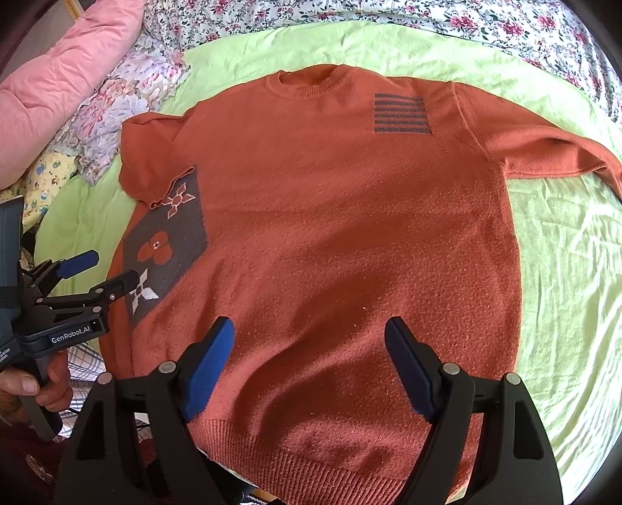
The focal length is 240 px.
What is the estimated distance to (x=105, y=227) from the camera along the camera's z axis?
29.7 centimetres

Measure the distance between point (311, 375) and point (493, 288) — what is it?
155mm

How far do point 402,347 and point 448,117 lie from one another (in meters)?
0.287

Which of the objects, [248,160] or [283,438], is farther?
[248,160]

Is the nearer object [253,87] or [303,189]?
[303,189]

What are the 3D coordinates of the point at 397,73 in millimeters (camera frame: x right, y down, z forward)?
(149, -308, 295)

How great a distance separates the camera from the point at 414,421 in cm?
12.0

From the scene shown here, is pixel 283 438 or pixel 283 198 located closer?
pixel 283 438

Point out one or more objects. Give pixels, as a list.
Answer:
- light green quilted bedspread [563,272]
- pink padded cushion [65,65]

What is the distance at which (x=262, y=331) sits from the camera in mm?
176

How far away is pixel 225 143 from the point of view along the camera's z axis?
26.0 cm

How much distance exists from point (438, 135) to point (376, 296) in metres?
0.200

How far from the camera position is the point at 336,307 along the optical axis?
0.572ft

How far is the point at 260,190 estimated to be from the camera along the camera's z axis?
0.227 metres

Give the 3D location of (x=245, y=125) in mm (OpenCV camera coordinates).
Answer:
(-83, -170, 270)

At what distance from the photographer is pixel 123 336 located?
198mm

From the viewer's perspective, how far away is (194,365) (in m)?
0.070

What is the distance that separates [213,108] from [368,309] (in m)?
0.349
